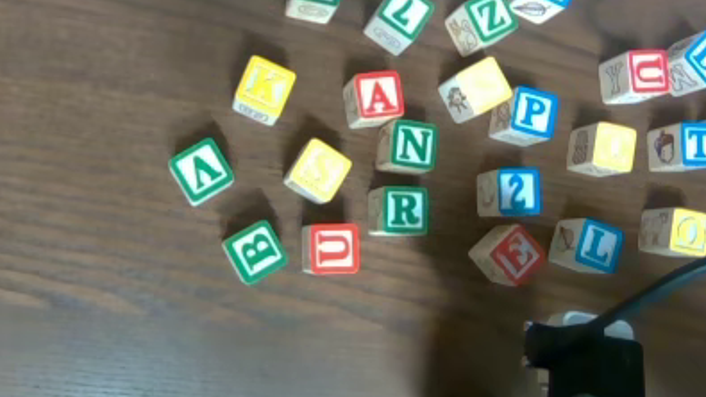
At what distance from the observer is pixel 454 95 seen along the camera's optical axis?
15.97 inches

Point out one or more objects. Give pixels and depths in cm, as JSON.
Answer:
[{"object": "yellow block", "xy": [678, 231], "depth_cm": 43.0}]

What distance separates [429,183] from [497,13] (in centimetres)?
12.0

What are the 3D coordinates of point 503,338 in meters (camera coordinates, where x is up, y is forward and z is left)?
(-0.099, 0.420, -0.103)

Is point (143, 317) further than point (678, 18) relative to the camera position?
No

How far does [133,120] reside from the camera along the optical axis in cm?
36.3

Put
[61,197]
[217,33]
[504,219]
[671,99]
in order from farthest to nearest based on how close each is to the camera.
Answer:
[671,99] > [504,219] > [217,33] > [61,197]

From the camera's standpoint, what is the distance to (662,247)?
1.426 ft

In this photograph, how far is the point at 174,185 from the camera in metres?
0.367

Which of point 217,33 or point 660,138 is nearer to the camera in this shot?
point 217,33

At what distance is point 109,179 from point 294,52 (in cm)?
14.9

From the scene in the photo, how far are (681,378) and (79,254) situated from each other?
43.8 centimetres

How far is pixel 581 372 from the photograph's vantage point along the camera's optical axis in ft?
0.991

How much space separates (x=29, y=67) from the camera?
34.8 cm

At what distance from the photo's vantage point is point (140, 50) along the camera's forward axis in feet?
1.208

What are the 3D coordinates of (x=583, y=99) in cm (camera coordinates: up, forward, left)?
(7.2, 45.3, -16.5)

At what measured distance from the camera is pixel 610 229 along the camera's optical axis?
0.415m

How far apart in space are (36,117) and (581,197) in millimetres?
380
